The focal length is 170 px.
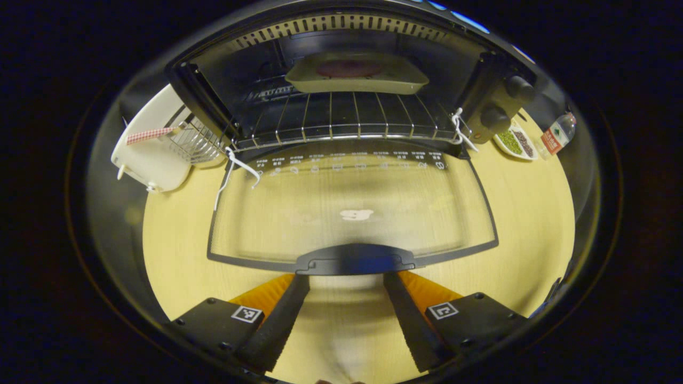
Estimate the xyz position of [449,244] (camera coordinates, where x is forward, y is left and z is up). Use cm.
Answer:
(15.2, -11.6, -5.9)

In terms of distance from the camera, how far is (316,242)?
163 millimetres

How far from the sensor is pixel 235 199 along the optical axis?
193 mm

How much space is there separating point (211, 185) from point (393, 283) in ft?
0.91

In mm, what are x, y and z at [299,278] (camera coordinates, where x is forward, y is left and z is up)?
(123, 35, -77)

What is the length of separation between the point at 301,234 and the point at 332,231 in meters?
0.03

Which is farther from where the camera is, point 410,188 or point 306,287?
point 410,188

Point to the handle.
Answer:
(356,260)

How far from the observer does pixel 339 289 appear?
0.14 metres

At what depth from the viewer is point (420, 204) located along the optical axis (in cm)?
17.3

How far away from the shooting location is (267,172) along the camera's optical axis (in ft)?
0.66

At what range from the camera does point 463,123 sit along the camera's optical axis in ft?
0.48

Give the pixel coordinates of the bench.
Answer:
(176, 256)

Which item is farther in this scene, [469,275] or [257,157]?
[257,157]

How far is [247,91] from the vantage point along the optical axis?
0.16m

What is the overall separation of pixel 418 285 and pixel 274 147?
22.1 cm

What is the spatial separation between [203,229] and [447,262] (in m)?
0.32

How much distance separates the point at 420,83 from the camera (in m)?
0.13

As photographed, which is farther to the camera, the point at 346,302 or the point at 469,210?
the point at 469,210
